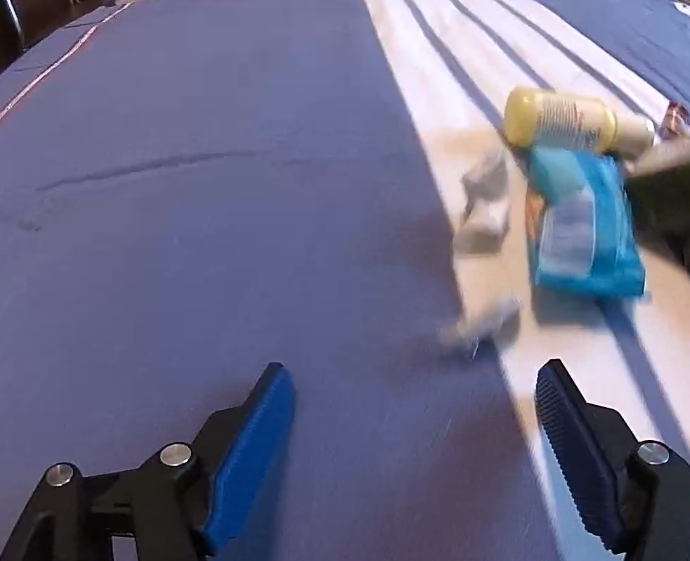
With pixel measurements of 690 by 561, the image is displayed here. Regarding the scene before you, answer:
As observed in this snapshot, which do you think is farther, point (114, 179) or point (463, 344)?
point (114, 179)

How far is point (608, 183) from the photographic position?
0.465 ft

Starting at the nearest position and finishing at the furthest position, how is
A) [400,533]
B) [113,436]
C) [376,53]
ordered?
1. [400,533]
2. [113,436]
3. [376,53]

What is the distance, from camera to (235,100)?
254mm

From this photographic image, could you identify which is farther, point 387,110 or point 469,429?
point 387,110

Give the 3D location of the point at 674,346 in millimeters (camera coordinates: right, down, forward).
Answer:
(114, 25, 119)

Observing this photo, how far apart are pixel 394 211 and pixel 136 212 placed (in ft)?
0.398

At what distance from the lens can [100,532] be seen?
66 millimetres

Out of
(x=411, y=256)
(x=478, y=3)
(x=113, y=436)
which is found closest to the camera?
(x=113, y=436)

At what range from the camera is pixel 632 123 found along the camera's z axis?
177 mm

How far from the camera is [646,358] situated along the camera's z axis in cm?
11.9

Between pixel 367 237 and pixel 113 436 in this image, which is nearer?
pixel 113 436

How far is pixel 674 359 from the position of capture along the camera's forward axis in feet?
0.380

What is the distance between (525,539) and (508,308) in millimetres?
73

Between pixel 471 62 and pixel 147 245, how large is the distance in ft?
0.816

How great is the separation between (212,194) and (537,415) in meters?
0.161

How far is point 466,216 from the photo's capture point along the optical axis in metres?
0.168

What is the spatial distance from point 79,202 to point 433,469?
0.211m

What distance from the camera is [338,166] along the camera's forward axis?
0.198 meters

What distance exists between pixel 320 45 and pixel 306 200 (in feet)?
0.648

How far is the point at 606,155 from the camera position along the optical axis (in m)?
0.188

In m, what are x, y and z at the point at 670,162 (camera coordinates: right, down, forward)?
(0.128, -0.047, 0.132)

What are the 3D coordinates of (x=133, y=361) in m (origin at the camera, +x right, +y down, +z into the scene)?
(-0.075, 0.028, 0.138)
